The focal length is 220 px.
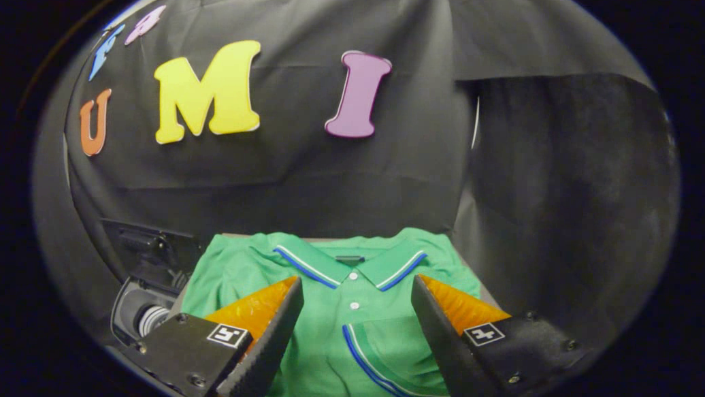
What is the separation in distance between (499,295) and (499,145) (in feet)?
1.676

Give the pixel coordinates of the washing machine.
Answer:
(145,310)

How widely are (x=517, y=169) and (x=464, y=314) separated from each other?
0.517m

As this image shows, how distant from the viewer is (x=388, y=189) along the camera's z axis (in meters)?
0.666

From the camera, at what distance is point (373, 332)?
152 millimetres

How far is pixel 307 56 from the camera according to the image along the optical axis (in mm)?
442

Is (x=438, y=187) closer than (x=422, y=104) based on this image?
No

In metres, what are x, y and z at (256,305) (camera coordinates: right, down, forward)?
(-0.053, 0.068, 0.099)

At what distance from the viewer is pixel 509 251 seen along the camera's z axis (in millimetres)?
475

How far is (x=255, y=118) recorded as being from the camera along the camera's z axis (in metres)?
0.505

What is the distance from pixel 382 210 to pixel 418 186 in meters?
0.146

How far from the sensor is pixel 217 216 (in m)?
0.634

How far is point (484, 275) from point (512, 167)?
0.387 m

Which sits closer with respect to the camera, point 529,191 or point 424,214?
point 529,191

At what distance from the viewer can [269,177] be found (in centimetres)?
60.6

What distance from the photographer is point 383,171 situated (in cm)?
63.9

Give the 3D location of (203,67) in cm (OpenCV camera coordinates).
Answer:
(-41.9, -41.0, 38.3)

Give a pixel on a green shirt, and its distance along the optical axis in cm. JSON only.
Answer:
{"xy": [353, 327], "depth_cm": 15.9}

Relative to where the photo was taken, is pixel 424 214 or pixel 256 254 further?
pixel 424 214
